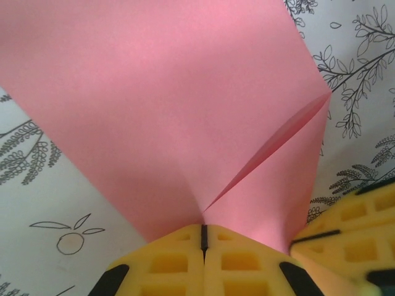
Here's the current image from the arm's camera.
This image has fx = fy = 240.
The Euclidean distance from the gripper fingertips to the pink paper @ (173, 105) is 52 millimetres.
